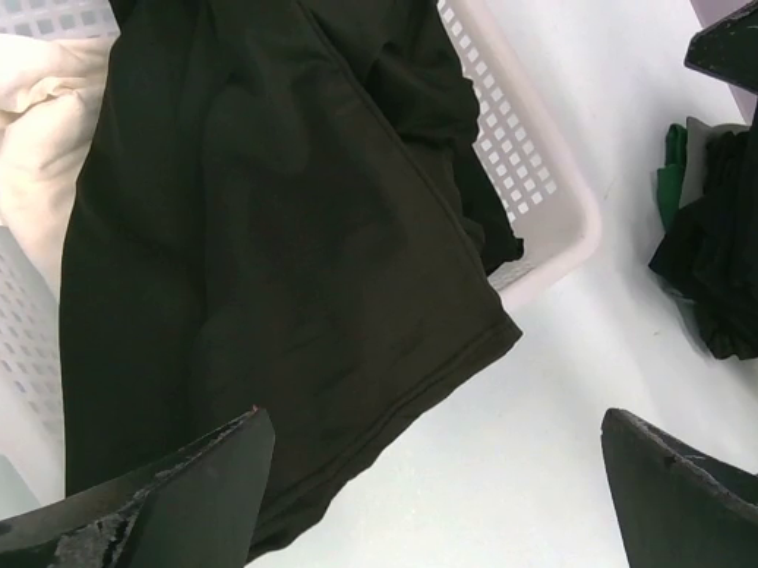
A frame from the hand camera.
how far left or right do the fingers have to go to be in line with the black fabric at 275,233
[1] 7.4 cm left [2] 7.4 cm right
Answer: [1]
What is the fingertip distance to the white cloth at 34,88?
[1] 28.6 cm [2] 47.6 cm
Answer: [1]
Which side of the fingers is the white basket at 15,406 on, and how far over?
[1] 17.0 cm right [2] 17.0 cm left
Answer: [2]
